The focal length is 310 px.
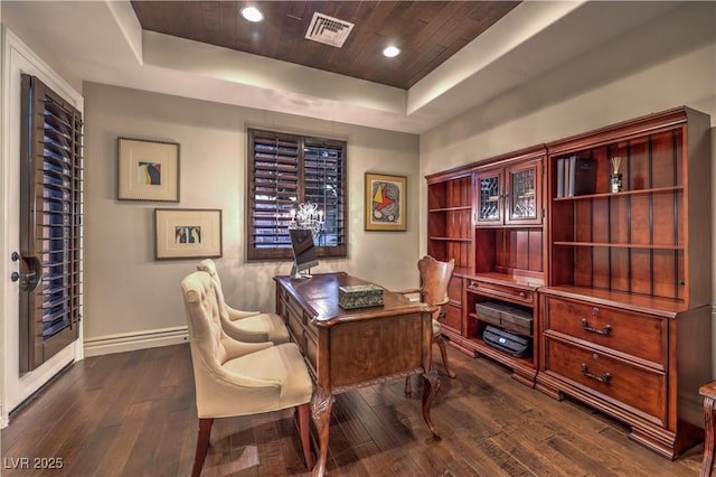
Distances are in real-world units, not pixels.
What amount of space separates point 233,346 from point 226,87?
260 centimetres

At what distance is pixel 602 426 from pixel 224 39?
4308 mm

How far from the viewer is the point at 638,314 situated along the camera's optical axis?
1945 mm

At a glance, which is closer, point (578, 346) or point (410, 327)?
point (410, 327)

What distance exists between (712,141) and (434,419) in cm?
251

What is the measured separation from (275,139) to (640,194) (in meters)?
3.56

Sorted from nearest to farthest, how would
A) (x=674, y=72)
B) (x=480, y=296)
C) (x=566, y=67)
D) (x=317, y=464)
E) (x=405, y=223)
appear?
(x=317, y=464)
(x=674, y=72)
(x=566, y=67)
(x=480, y=296)
(x=405, y=223)

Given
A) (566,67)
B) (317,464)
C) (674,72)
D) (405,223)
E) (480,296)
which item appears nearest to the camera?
(317,464)

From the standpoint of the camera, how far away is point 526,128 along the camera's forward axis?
310cm

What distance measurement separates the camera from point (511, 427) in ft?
6.69

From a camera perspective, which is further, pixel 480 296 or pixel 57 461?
pixel 480 296

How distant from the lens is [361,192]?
4.33 metres

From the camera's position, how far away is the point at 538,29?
7.60ft

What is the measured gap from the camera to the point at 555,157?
8.48ft

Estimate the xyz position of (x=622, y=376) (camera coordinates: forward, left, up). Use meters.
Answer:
(2.03, -1.72, -0.90)

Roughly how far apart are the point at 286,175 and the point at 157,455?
2.94 metres

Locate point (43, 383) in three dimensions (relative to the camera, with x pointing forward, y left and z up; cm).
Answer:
(245, 248, -114)

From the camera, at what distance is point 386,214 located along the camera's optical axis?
14.7ft

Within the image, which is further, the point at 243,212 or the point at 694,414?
the point at 243,212

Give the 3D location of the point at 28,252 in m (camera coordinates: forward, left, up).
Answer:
(2.19, 2.32, -0.10)

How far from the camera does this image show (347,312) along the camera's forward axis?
5.73 ft

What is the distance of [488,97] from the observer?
3.42m

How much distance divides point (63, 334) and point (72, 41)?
7.76 feet
